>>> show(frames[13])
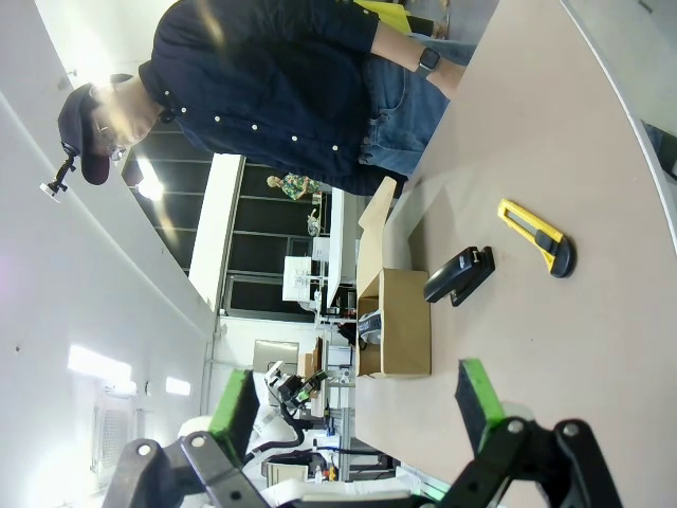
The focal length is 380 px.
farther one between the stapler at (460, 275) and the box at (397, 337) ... The box
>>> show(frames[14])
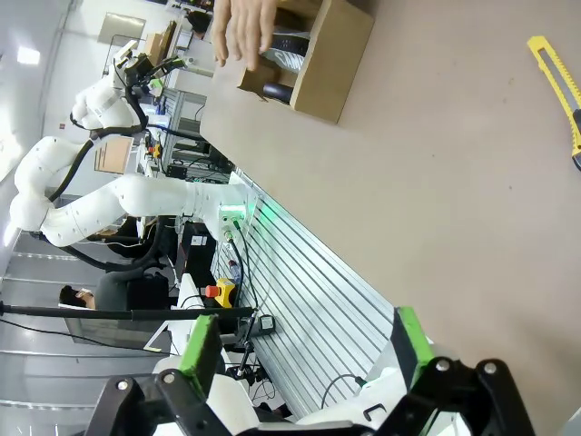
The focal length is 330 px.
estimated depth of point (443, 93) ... 333 millimeters
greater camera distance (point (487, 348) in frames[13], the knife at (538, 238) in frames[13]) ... Point (487, 348) in frames[13]
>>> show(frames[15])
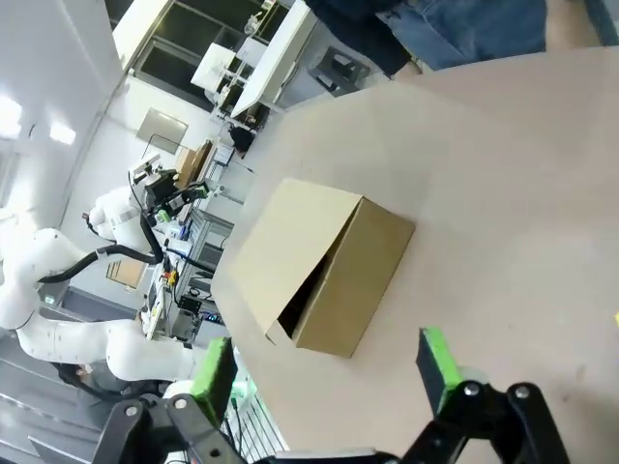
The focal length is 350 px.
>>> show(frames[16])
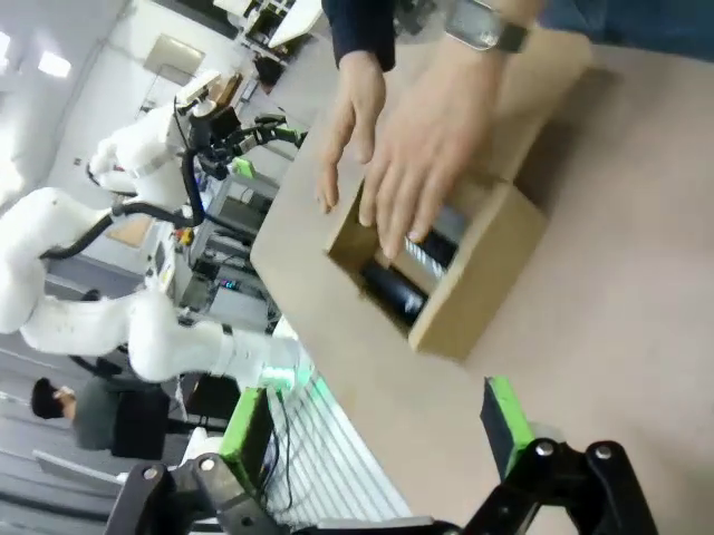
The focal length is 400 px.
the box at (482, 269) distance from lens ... 377 millimeters
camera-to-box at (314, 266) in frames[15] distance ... 388 millimeters
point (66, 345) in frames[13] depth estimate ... 2098 millimeters
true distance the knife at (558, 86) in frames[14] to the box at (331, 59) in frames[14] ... 307 millimeters
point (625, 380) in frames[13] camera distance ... 214 millimeters
